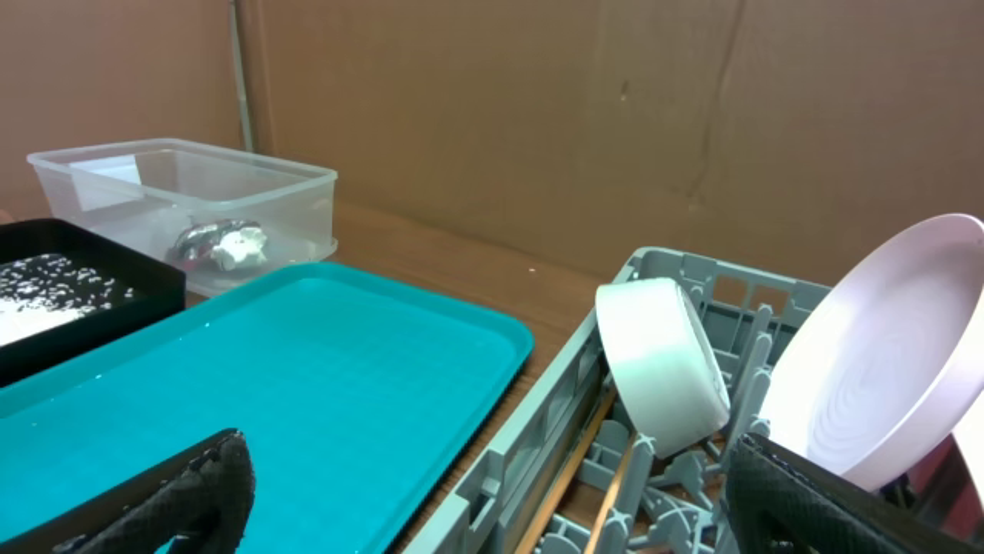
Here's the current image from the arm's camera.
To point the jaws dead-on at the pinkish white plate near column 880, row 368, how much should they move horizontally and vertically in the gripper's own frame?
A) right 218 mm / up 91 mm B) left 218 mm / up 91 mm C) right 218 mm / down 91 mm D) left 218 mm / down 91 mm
C
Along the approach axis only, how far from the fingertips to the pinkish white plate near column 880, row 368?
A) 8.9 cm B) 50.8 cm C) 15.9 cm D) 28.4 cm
C
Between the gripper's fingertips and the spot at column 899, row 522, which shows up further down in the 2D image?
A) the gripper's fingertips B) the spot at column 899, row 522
B
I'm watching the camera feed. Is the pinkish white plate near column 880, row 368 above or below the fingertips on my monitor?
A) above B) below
A
